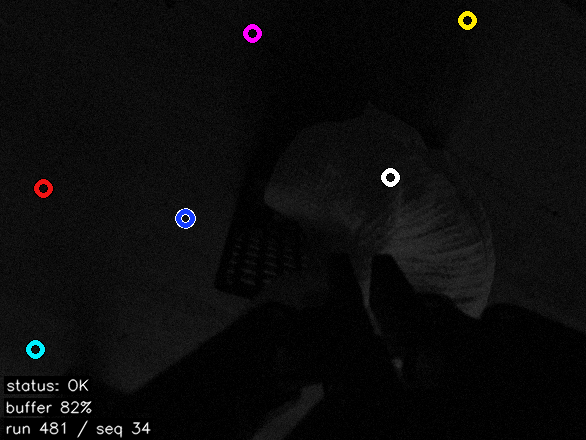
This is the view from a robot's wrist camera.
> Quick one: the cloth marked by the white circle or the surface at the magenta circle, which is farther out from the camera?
The surface at the magenta circle
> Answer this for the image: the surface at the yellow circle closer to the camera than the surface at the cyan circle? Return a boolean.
True
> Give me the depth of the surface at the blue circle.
16.1 inches
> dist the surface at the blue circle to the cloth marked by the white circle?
8.8 inches
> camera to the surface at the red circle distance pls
15.7 inches
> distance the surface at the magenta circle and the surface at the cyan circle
14.5 inches
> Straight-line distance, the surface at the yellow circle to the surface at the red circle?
15.4 inches
